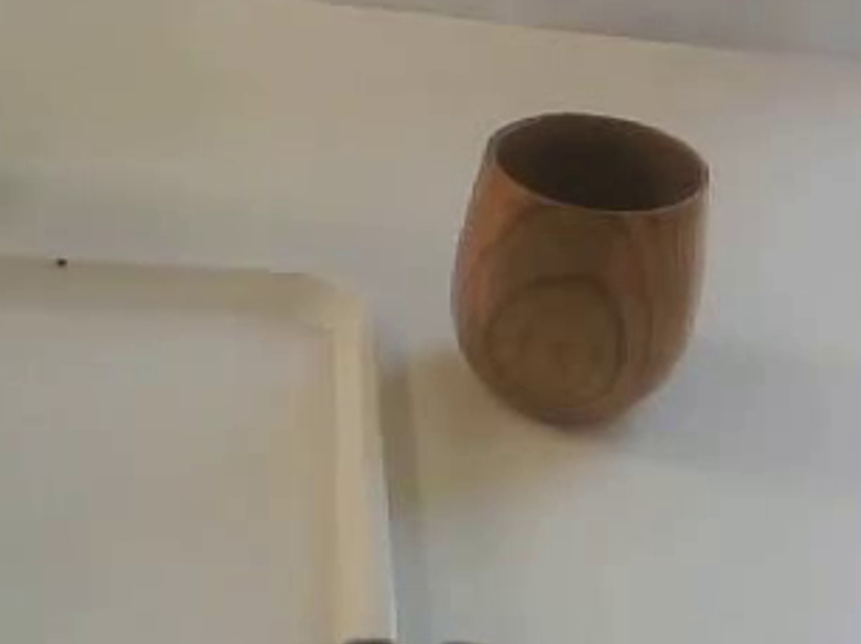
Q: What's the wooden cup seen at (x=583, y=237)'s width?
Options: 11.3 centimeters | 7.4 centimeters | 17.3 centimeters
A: 7.4 centimeters
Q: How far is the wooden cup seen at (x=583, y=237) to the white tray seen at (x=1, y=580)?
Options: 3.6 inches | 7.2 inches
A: 7.2 inches
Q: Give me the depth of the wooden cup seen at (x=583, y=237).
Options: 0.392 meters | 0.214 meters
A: 0.392 meters
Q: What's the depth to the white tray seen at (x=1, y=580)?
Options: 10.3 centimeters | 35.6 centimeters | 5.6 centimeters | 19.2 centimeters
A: 35.6 centimeters
